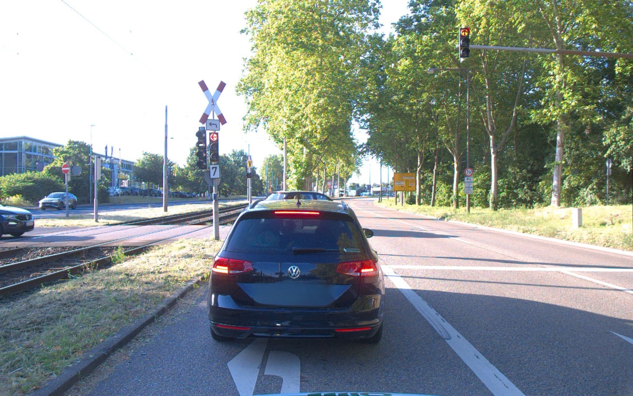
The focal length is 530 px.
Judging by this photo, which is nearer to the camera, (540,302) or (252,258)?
(252,258)

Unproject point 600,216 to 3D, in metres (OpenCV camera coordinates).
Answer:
(12.39, 0.93, 23.64)

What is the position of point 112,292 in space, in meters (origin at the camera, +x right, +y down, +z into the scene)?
(-2.81, 1.26, 7.16)

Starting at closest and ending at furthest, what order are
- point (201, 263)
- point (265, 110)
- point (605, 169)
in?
1. point (201, 263)
2. point (605, 169)
3. point (265, 110)

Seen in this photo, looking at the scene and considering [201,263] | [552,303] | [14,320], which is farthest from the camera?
[201,263]

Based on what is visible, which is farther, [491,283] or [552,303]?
[491,283]

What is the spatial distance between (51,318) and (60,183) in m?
65.2

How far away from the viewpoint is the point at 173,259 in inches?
434

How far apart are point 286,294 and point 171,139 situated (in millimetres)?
40033

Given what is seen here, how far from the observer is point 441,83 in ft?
165

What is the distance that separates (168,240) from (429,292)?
10557 mm

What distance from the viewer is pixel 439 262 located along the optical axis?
12484mm

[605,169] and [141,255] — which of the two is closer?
[141,255]

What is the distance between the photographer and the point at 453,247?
16.3 m

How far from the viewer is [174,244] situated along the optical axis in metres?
15.1

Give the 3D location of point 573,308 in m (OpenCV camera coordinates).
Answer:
(3.52, 1.51, 7.45)

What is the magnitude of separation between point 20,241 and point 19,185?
155 feet

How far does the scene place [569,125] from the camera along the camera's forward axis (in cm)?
3191

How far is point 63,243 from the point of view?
16.0 m

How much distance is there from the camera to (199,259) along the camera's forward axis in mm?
11353

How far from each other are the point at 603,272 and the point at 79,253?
41.7 feet

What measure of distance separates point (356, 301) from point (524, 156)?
51066 millimetres

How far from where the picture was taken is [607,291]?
899cm
